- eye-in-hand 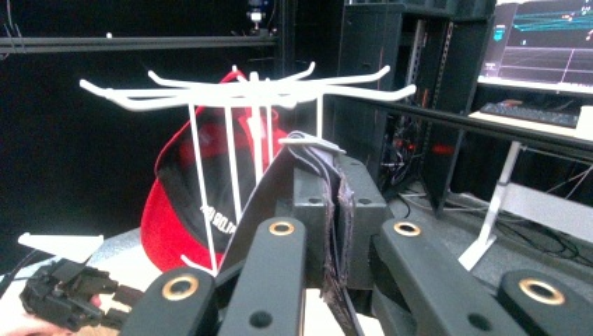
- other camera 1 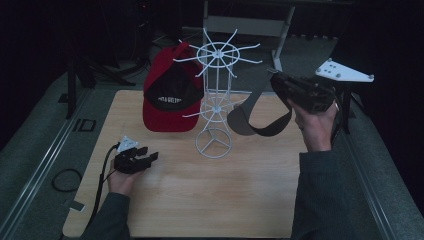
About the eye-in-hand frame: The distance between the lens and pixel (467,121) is 966 millimetres.
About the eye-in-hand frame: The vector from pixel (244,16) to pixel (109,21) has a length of 552 millimetres.
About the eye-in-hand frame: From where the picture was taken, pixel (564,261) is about 1506 millimetres away.
